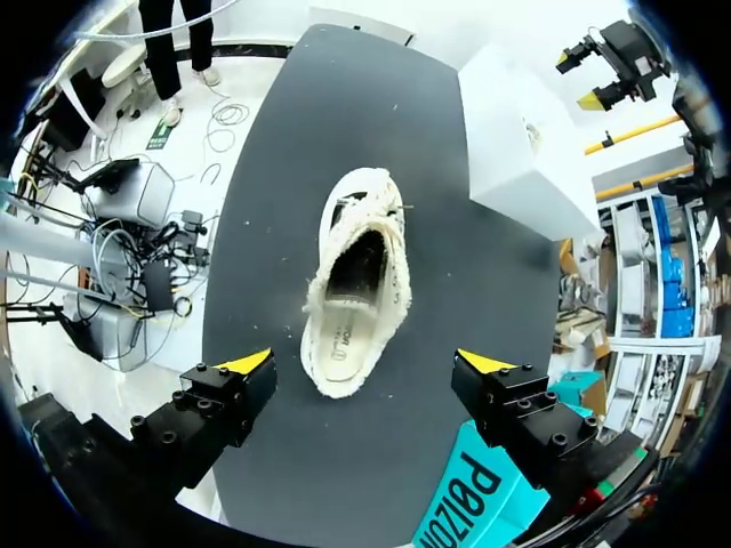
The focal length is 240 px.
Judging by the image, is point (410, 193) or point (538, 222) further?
point (538, 222)

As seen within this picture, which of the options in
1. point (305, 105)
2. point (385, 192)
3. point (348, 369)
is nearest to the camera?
point (385, 192)

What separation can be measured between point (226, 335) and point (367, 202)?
219 millimetres

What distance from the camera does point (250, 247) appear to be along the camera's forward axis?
0.859ft

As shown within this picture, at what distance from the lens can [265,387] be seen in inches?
3.70

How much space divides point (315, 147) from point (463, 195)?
0.244 meters

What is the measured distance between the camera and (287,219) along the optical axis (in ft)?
0.910

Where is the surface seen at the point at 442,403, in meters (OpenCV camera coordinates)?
(0.121, 0.209, 0.324)

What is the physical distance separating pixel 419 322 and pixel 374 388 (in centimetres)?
11.0

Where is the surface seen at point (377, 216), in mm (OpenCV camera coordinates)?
(11, -51, 224)

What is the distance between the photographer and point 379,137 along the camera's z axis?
1.069ft

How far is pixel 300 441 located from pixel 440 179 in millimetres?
437

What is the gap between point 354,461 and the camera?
10.79 inches

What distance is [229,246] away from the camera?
0.254 meters

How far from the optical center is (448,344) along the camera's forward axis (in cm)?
33.4

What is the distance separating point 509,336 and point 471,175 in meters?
0.300

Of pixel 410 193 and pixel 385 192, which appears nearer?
pixel 385 192

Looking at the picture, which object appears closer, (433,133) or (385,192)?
(385,192)

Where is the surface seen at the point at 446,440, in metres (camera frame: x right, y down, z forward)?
(0.138, 0.291, 0.322)

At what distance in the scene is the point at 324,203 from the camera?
29.3 cm

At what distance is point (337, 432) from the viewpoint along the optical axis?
273 mm

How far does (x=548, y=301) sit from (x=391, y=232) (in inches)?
18.03

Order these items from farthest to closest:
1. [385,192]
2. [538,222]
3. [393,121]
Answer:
[538,222] > [393,121] > [385,192]
